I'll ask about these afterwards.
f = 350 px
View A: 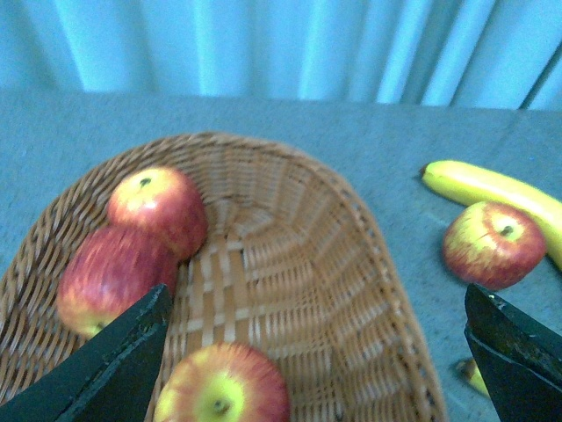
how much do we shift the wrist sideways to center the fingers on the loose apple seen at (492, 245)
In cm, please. 15 centimeters right
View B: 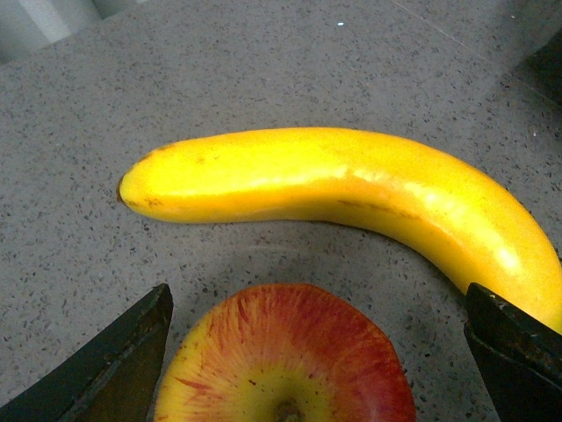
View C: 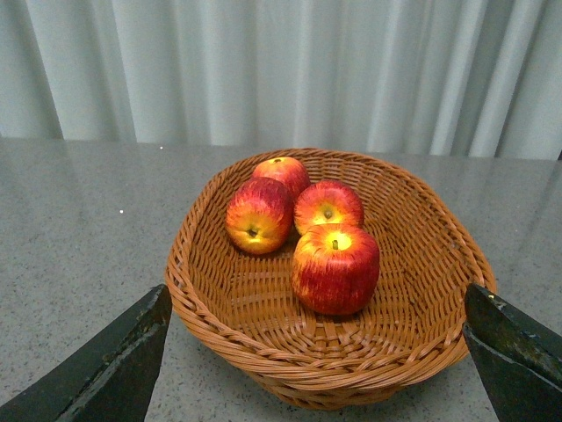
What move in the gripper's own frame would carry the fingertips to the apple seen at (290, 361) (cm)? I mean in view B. 1 centimeter left / 0 centimeters down / 2 centimeters back
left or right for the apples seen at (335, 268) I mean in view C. Right
